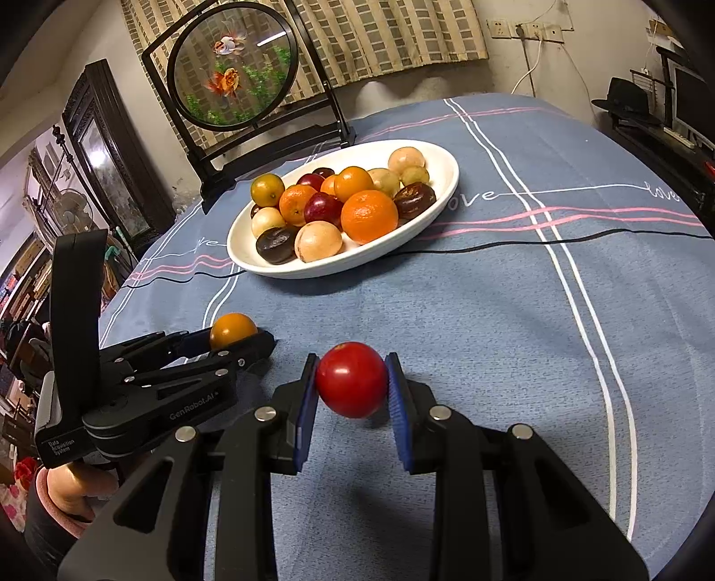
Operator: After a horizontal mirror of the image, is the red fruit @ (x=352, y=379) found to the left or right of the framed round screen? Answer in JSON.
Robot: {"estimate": "left"}
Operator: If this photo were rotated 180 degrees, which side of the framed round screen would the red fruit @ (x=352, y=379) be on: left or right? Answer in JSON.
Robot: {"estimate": "left"}
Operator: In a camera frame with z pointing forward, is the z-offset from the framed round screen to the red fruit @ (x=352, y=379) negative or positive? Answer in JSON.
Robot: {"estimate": "negative"}
